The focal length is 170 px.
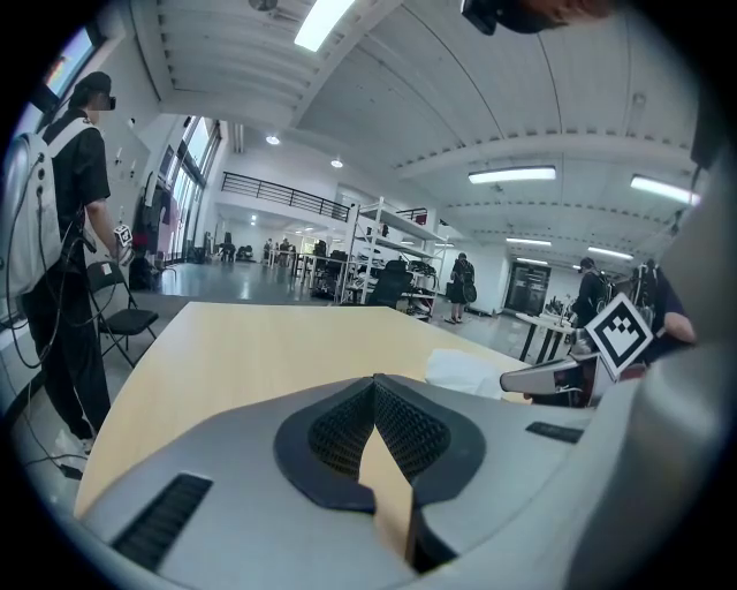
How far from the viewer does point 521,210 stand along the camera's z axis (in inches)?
111.61

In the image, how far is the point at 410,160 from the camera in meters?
2.430

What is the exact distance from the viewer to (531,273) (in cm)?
484.2

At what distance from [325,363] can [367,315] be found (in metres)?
0.476

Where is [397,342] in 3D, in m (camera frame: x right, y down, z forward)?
(0.095, 0.170, 0.585)

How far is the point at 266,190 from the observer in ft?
12.354

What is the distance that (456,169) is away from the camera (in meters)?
2.326

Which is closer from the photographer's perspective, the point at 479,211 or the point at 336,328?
the point at 336,328

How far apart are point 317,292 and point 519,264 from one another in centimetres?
672.9

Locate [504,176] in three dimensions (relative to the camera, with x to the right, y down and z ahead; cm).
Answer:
(172.0, -149.6, 165.0)

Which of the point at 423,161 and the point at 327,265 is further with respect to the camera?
the point at 327,265

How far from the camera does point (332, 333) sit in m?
0.559

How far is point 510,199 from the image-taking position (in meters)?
2.649

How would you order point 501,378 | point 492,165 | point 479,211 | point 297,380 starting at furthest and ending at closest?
point 479,211, point 492,165, point 297,380, point 501,378

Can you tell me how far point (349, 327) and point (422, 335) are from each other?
29.7cm

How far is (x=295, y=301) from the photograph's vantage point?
8.102 feet

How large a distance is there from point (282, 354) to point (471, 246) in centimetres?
653.9

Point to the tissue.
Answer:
[468, 371]
